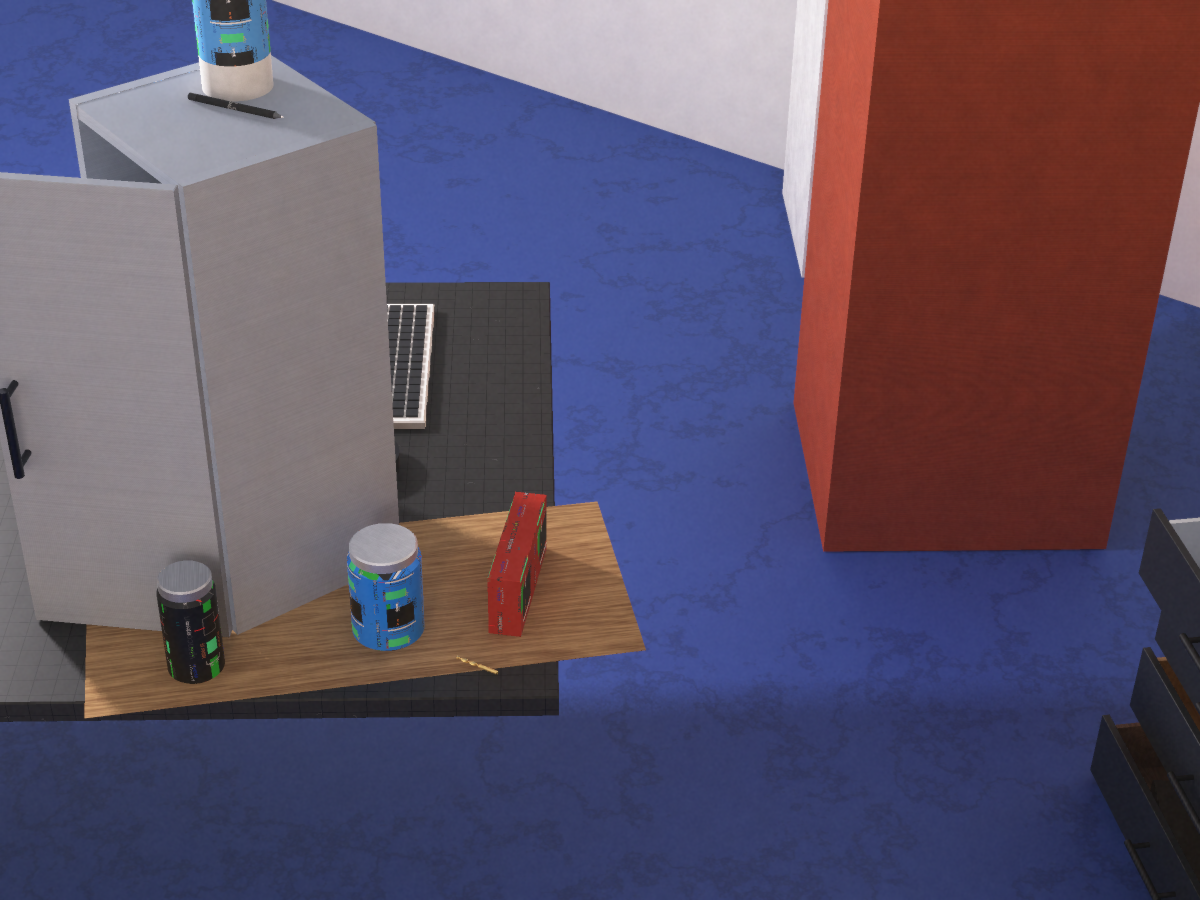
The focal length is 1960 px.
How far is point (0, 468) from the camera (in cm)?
251.3
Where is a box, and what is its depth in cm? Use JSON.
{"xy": [517, 564], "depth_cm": 223.6}
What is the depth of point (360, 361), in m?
2.178
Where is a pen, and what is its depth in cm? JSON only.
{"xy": [234, 106], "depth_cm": 205.5}
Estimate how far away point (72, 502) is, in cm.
215.9
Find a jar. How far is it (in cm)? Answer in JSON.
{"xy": [190, 622], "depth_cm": 212.8}
